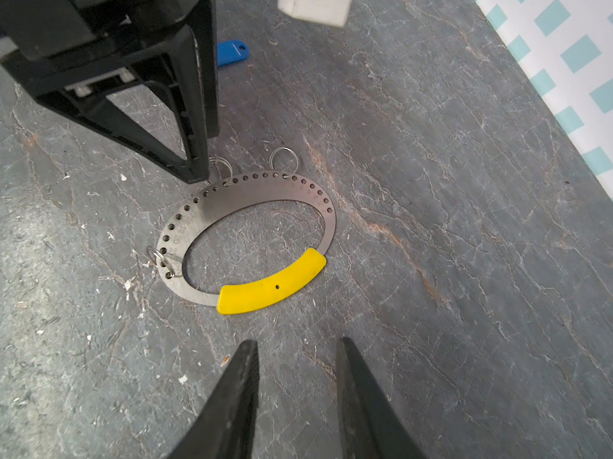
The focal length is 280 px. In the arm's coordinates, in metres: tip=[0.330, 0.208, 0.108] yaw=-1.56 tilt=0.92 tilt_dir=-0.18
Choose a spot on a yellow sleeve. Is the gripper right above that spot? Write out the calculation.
Yellow sleeve: pixel (271, 289)
Going straight down, the gripper lands at: (257, 347)
Error right in the image ≈ 0.007 m
Error up in the image ≈ 0.034 m
Image right, in the arm's axes = (cos(yaw), sin(yaw)) = (cos(-1.56), sin(-1.56)) = (0.011, -1.000)
Image up, in the arm's axes = (-sin(yaw), cos(yaw)) = (1.000, 0.011)
Move = error right · image right + error up · image up = 0.007 · (0.011, -1.000) + 0.034 · (1.000, 0.011) = (0.034, -0.007) m
Target = tip + move = (0.330, 0.208) + (0.034, -0.007) = (0.364, 0.201) m
Length of the move = √(0.034² + (-0.007)²) = 0.035 m
Lined up (within 0.02 m)? 0.035 ≥ 0.02, so no
